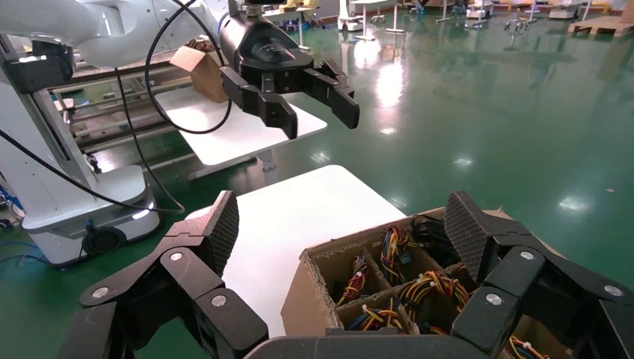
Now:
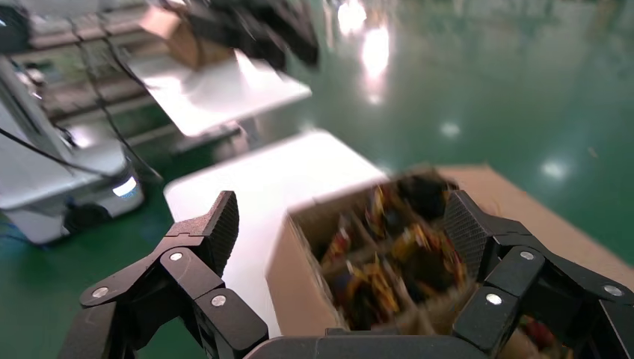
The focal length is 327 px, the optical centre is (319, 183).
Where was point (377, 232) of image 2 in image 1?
[391, 272]
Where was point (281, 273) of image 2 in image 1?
[296, 309]
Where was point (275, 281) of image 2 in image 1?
[290, 317]
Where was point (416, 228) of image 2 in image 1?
[428, 269]
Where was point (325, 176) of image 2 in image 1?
[339, 210]
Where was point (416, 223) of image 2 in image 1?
[428, 264]
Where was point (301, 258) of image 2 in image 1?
[317, 296]
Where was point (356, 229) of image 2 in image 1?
[371, 271]
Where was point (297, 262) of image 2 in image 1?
[312, 299]
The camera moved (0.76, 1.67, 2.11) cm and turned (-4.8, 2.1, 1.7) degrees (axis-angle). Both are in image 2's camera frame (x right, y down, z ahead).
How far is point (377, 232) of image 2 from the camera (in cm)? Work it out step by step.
Match in image 1: (391, 272)
Lens distortion: small
Corrected for the turn = (391, 272) rotated by (4.8, -2.1, -1.7) degrees = (379, 241)
Shift in y = 241 − 232 = 9 px, too small to triangulate
Depth by eye ≈ 44.1 cm
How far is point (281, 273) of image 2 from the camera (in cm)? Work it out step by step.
Match in image 1: (296, 309)
Lens distortion: small
Corrected for the turn = (296, 309) rotated by (4.8, -2.1, -1.7) degrees = (288, 280)
Shift in x = 288 − 281 = 7 px, too small to triangulate
Depth by eye ≈ 45.8 cm
